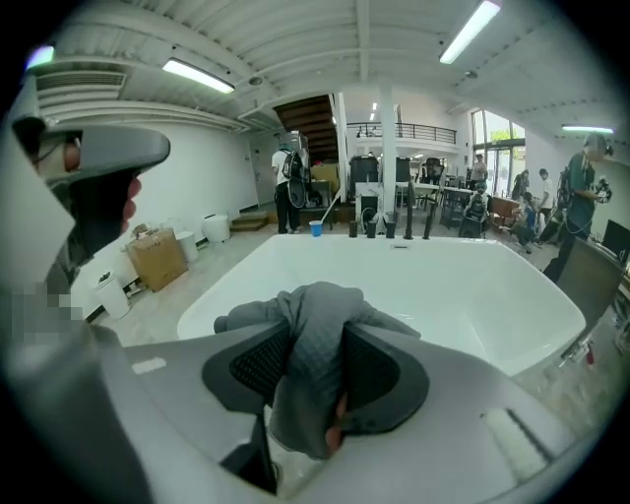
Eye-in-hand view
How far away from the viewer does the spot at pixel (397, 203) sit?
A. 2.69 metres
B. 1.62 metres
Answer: A. 2.69 metres
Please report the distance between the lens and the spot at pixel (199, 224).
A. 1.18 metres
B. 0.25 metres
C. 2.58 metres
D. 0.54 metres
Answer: C. 2.58 metres
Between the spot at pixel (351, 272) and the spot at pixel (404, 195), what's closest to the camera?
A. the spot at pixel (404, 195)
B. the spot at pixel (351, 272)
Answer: B. the spot at pixel (351, 272)
